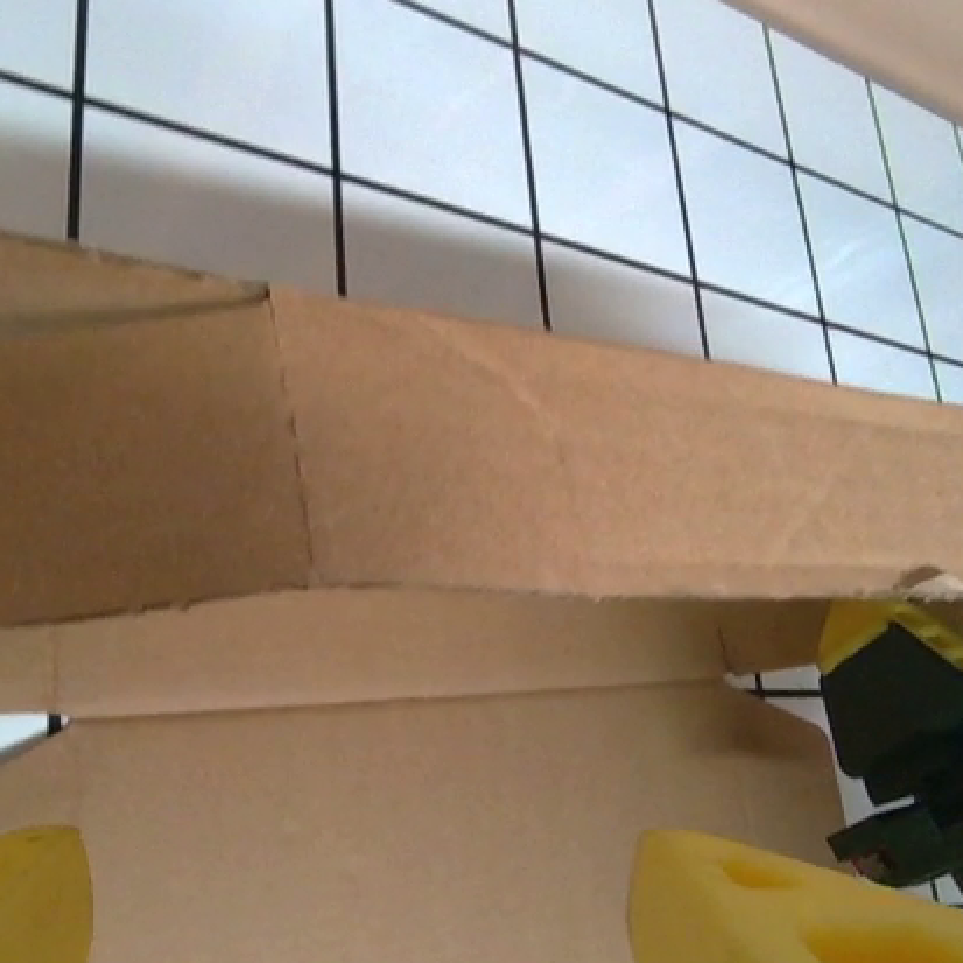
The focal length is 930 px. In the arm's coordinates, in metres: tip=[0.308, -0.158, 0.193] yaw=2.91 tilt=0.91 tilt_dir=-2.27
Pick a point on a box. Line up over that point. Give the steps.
Box: pixel (539, 560)
Spot straight below the gripper: (12, 851)
Gap right in the image ≈ 0.041 m
Gap up in the image ≈ 0.044 m
Image right, in the arm's axes = (cos(yaw), sin(yaw)) = (cos(2.91), sin(2.91)) = (-0.973, 0.230)
Image up, in the arm's axes = (-sin(yaw), cos(yaw)) = (-0.230, -0.973)
Move = gap right · image right + gap up · image up = 0.041 · (-0.973, 0.230) + 0.044 · (-0.230, -0.973) = (-0.050, -0.033) m
New position = tip + move = (0.308, -0.158) + (-0.050, -0.033) = (0.258, -0.191) m
Distance to move = √((-0.050)² + (-0.033)²) = 0.060 m
Lined up to begin with (within 0.02 m)? 0.060 ≥ 0.02, so no
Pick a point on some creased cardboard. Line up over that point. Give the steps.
Creased cardboard: pixel (353, 894)
Spot straight below the gripper: (12, 851)
Gap right in the image ≈ 0.104 m
Gap up in the image ≈ -0.013 m
Image right, in the arm's axes = (cos(yaw), sin(yaw)) = (cos(2.91), sin(2.91)) = (-0.973, 0.230)
Image up, in the arm's axes = (-sin(yaw), cos(yaw)) = (-0.230, -0.973)
Move = gap right · image right + gap up · image up = 0.104 · (-0.973, 0.230) + (-0.013) · (-0.230, -0.973) = (-0.098, 0.037) m
New position = tip + move = (0.308, -0.158) + (-0.098, 0.037) = (0.210, -0.121) m
Distance to move = √((-0.098)² + 0.037²) = 0.105 m
Lined up to begin with (within 0.02 m)? 0.105 ≥ 0.02, so no
